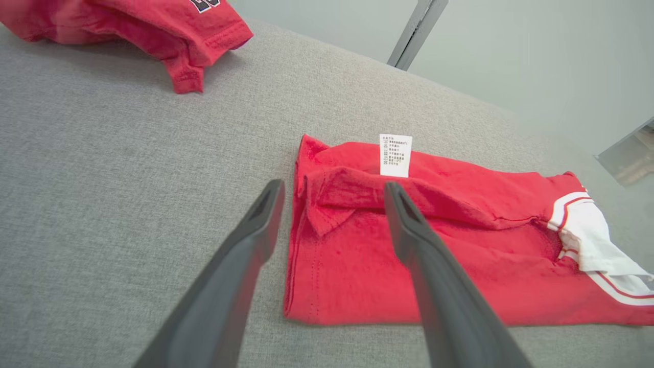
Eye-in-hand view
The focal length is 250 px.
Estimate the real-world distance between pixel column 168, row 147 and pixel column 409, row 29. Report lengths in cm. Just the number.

76.3

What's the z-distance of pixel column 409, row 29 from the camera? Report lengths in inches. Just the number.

28.5

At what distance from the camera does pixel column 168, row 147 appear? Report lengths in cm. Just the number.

18.9

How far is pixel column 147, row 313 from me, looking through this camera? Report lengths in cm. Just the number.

13.5

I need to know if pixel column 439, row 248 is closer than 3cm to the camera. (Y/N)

N

